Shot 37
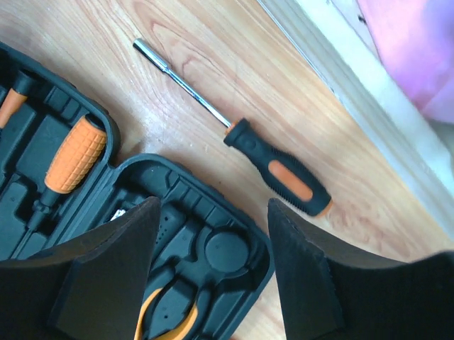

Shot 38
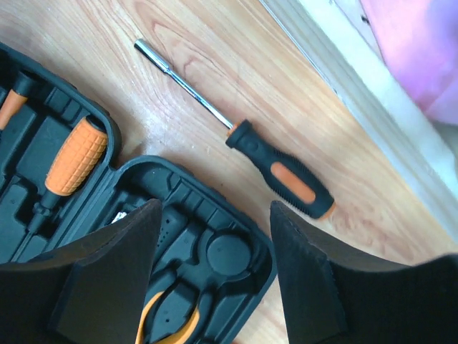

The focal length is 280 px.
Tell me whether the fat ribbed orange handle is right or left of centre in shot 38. Left
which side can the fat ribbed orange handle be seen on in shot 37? Left
